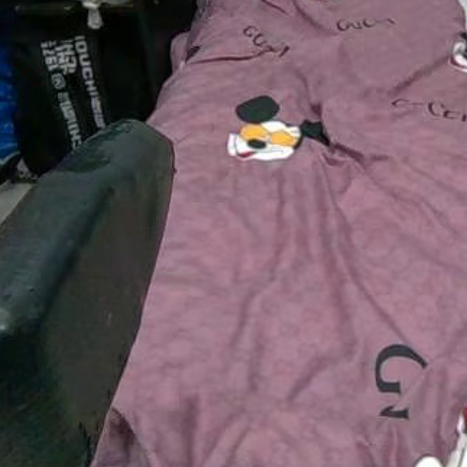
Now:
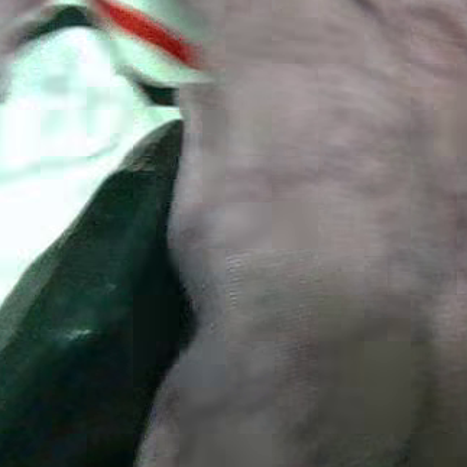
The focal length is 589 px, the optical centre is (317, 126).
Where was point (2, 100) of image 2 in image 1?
out of view
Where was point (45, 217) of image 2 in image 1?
out of view
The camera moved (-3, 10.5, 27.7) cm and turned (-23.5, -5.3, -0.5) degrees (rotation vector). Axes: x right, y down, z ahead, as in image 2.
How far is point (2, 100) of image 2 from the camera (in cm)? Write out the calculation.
Same point in image 1: out of view, so can't triangulate
Estimated depth ≈ 13.1 cm
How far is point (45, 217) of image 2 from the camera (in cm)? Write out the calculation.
Same point in image 1: out of view, so can't triangulate
Estimated depth ≈ 8.8 cm
